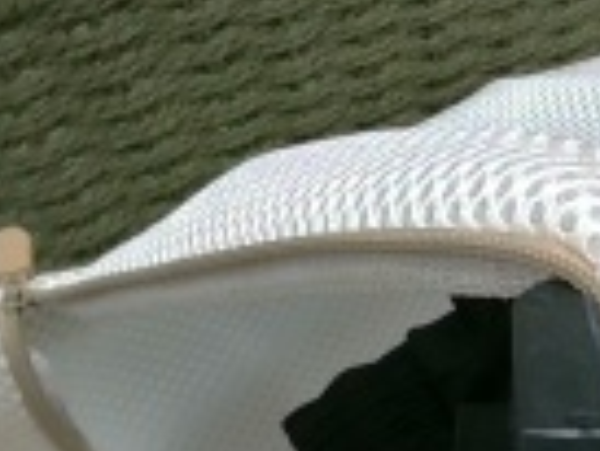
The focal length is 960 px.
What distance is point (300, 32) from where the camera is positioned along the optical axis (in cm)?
29.9

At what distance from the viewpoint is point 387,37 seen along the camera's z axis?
0.316 m

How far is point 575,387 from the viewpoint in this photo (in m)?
0.081

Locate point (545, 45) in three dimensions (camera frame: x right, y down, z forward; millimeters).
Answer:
(91, -67, 347)

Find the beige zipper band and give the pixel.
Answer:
[264, 251]

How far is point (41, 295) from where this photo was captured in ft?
0.545

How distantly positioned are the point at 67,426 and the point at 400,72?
0.190 meters

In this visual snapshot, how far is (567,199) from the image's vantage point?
11.5 cm

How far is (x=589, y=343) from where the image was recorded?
8.9cm

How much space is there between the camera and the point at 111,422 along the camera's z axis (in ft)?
0.573

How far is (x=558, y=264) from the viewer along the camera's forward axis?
111mm

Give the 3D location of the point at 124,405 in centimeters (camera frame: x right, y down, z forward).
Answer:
(-2.9, 3.1, 17.4)
